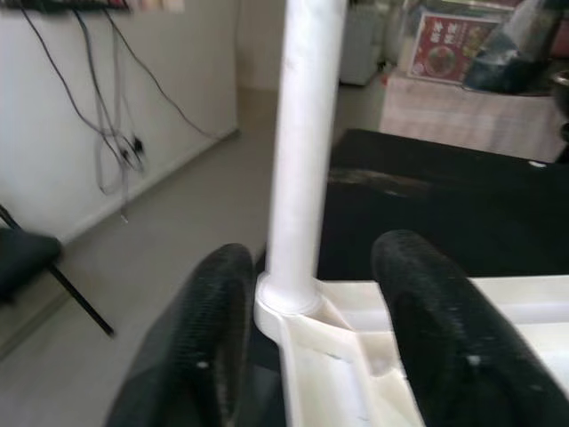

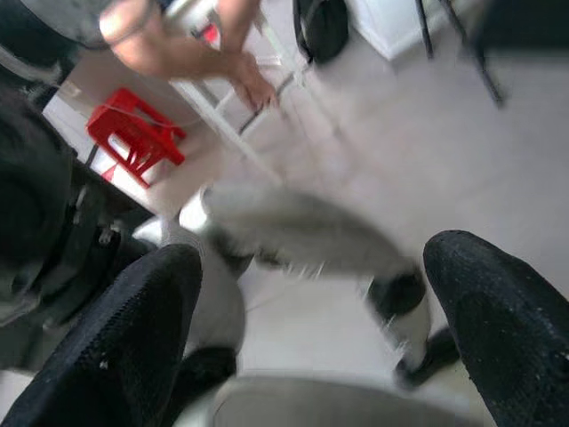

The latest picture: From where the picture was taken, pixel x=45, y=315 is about 18.5 centimetres away.
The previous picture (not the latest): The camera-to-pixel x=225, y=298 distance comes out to 7.2 centimetres.
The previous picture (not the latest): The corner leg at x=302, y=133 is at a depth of 21.6 centimetres.
